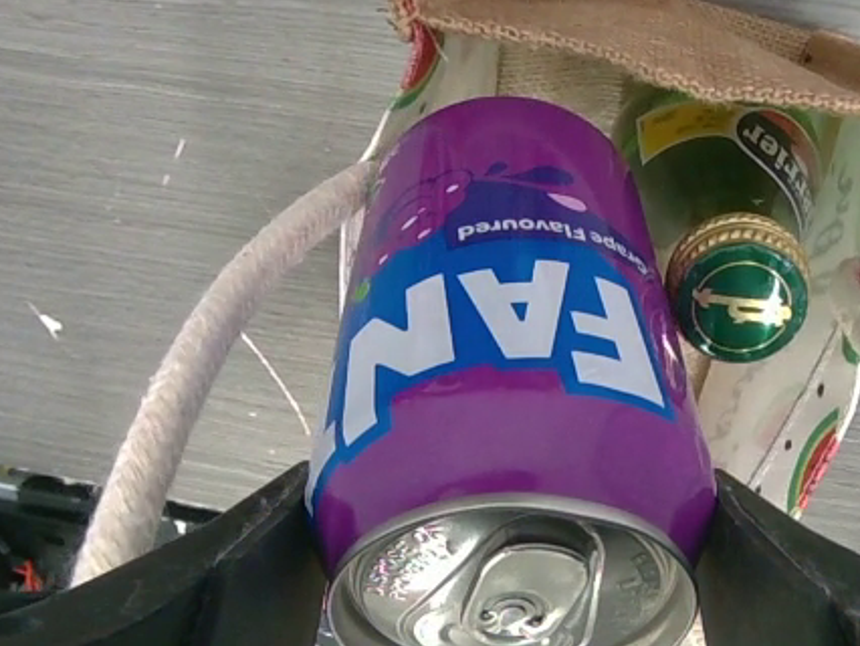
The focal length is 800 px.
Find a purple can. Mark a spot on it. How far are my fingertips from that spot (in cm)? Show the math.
Where the fingertips would meet: pixel (510, 484), depth ≈ 14.9 cm
Purple can: pixel (513, 475), depth ≈ 10.4 cm
Ahead = object depth − fingertip depth = 10.4 − 14.9 = -4.5 cm
Right of the fingertips ≈ 0.1 cm
Down from the fingertips ≈ -0.6 cm
Total distance = √(ahead² + right² + down²) = √((-4.5)² + 0.1² + (-0.6)²) = 4.5 cm
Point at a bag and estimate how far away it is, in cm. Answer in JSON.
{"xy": [489, 27], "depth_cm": 17.0}
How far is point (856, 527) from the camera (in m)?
0.386
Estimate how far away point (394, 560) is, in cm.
11.1
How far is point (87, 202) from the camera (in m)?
0.370
